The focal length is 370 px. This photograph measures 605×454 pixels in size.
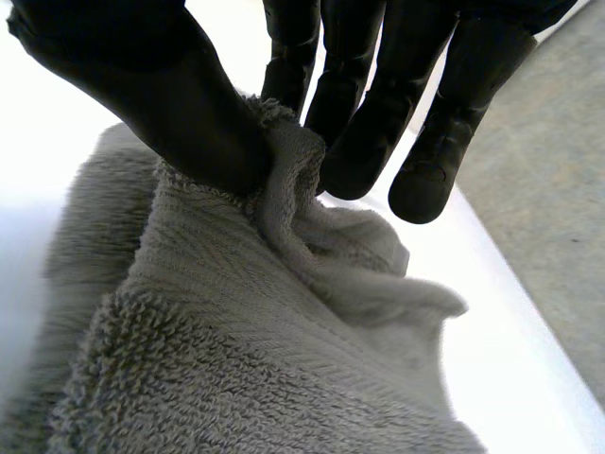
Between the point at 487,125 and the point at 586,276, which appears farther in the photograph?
the point at 487,125

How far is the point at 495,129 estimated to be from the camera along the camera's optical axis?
73.3cm

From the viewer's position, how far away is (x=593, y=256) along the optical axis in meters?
0.541

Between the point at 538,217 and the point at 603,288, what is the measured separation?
14.4cm

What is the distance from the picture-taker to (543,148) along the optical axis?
64.8 cm

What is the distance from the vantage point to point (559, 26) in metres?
0.698

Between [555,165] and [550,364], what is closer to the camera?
[550,364]

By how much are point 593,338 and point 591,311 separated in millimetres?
36

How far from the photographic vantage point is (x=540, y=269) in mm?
590

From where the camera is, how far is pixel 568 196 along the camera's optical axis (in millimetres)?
593

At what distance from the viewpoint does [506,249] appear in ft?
2.098

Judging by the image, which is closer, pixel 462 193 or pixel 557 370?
pixel 557 370

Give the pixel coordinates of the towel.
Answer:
[237,313]

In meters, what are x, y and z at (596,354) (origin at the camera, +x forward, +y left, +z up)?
(0.503, -0.406, -0.178)

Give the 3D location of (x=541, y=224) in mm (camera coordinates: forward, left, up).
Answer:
(611, -400, -1)

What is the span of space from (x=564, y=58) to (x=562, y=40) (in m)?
0.042

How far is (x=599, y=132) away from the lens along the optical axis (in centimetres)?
58.8

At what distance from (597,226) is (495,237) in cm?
14.7
